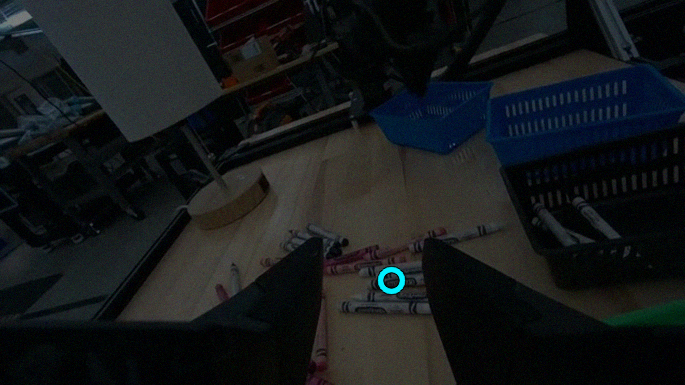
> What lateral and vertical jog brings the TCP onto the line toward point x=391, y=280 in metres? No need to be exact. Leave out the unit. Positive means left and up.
-0.03, -0.12
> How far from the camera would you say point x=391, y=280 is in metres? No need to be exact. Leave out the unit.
0.31
